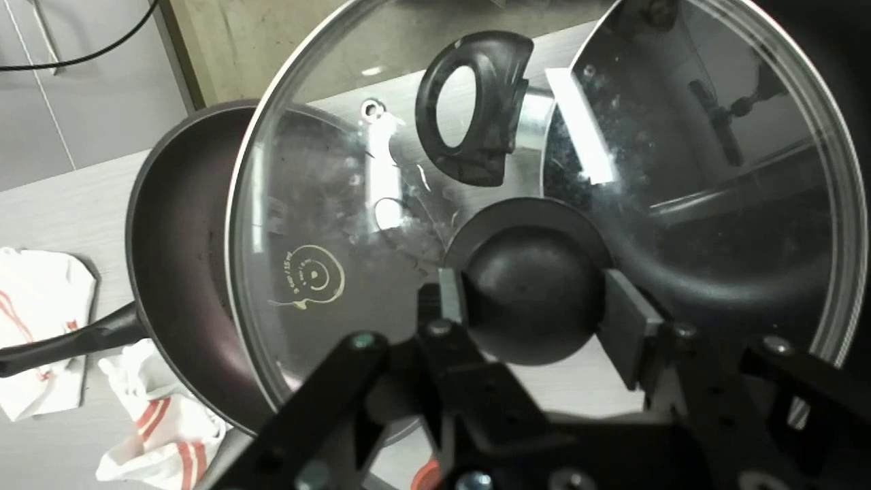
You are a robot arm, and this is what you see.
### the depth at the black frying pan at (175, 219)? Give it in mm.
approximately 471 mm

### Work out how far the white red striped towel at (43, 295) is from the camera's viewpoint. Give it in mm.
approximately 591 mm

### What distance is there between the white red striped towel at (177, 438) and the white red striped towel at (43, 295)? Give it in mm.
approximately 238 mm

